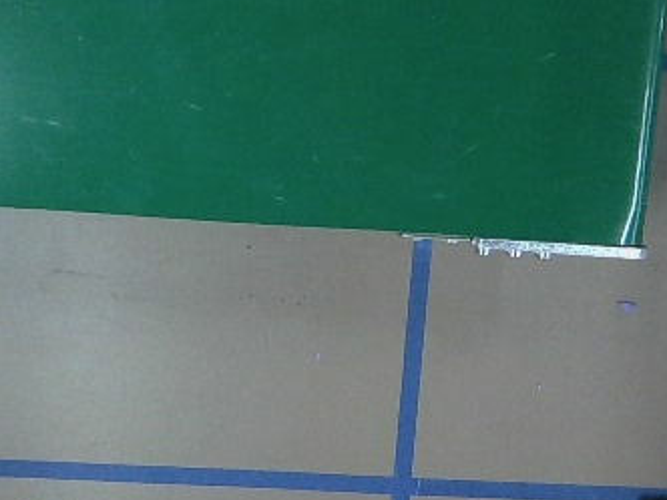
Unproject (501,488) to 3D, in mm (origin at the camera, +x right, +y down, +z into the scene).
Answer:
(92, 131, 532)

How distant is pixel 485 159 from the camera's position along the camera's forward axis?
1.373 ft

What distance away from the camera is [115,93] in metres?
0.398

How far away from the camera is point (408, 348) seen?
1.673 feet

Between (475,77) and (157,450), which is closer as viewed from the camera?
(475,77)

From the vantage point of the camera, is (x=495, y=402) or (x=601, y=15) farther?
(x=495, y=402)

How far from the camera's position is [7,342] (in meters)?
0.490

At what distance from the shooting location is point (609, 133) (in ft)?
1.383

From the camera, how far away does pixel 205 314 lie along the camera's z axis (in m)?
0.496

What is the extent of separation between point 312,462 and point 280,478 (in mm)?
20

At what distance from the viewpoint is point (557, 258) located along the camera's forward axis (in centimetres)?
50.6

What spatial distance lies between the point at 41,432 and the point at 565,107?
319 mm

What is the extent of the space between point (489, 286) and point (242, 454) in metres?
0.162

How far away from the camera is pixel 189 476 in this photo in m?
0.516

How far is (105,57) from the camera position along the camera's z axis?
394 mm

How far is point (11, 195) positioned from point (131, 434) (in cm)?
16.6

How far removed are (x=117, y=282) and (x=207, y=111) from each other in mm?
130

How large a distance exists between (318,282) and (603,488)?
0.653ft

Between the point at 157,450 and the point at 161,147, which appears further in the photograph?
the point at 157,450

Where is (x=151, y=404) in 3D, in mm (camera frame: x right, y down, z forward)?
(-98, 83, 505)

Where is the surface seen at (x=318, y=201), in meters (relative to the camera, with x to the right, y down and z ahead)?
(-0.007, -0.022, 0.415)
